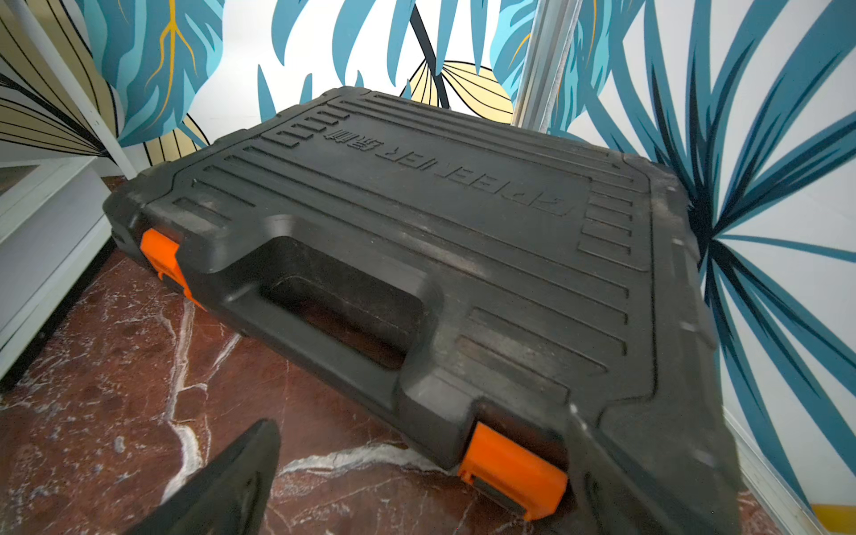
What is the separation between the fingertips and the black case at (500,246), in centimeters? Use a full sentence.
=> From the fingertips, the distance to the black case at (500,246) comes to 11.2 cm.
